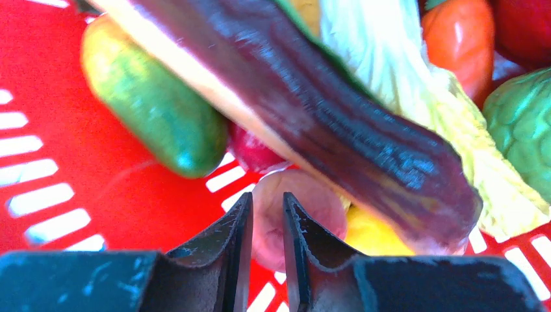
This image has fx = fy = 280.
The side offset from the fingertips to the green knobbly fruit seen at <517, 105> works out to 12.8 cm to the right.
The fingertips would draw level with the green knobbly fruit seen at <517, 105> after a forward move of 3.1 cm.
